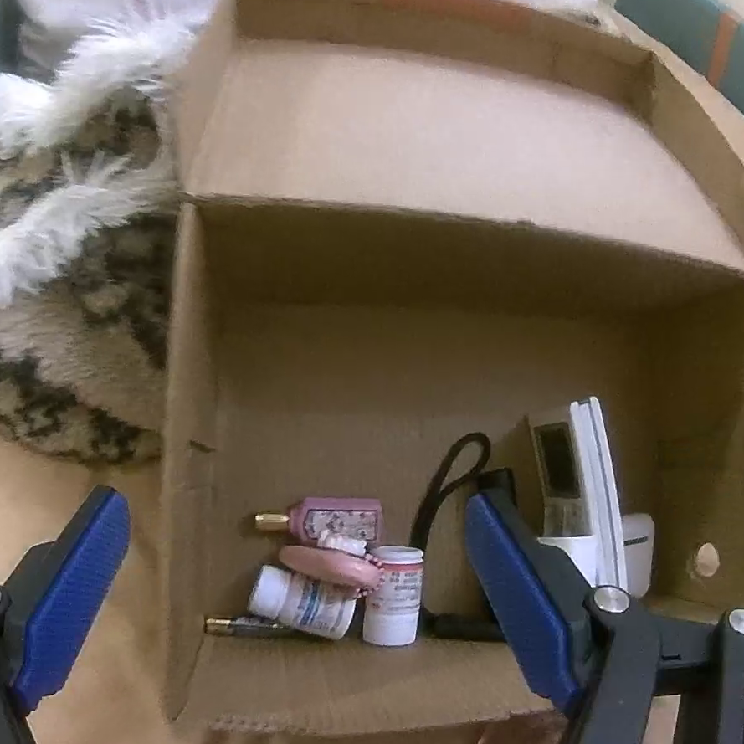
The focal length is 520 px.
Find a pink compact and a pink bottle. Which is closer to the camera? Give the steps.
Pink compact: pixel (333, 566), depth ≈ 21.6 cm
Pink bottle: pixel (356, 517), depth ≈ 23.9 cm
Compare the depths: 21.6 < 23.9
Closer: pink compact
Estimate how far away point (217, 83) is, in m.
0.217
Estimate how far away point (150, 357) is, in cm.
23.6
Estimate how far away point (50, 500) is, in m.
0.253
